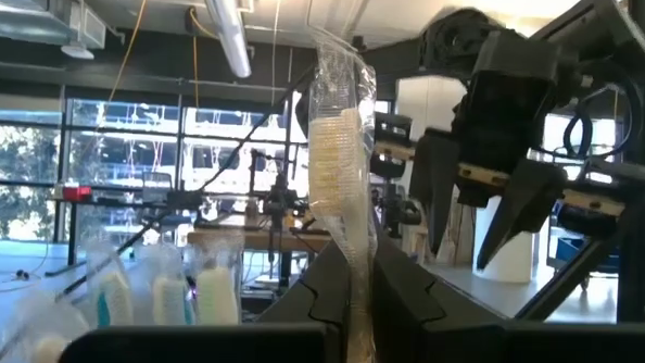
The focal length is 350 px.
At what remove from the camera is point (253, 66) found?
406.7 centimetres

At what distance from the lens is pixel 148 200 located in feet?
11.961

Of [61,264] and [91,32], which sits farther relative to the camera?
[91,32]

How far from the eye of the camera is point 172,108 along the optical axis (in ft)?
13.097

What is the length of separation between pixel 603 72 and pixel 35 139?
495.1cm

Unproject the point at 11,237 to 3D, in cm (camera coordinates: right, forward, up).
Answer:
(-338.3, 380.3, -60.9)

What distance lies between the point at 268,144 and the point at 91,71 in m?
2.153

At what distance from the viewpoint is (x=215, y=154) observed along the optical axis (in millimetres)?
4021

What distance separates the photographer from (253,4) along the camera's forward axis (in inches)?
140.01

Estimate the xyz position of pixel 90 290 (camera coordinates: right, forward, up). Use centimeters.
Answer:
(-10.9, 16.4, -5.1)

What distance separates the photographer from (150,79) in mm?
3969

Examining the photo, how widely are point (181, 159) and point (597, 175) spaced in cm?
417.0

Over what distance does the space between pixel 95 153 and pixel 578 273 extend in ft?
14.833

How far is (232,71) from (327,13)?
1.183 m

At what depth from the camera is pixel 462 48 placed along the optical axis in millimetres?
318

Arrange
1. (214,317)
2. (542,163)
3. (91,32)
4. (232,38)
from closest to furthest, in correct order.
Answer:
(214,317), (542,163), (232,38), (91,32)

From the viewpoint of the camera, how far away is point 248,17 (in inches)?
149.73

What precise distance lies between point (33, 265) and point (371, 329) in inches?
174.89

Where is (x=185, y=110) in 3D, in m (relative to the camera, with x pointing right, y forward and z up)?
(-1.564, 4.009, 0.808)

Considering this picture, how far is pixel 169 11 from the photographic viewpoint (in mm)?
3708

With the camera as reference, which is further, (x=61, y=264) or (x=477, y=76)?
(x=61, y=264)

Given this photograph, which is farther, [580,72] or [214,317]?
[580,72]

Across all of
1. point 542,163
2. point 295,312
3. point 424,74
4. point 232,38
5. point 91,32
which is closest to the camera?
point 295,312
